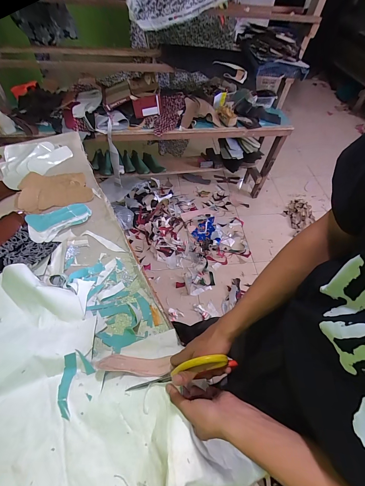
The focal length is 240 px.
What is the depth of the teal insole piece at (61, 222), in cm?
70.0
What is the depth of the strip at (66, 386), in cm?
47.9
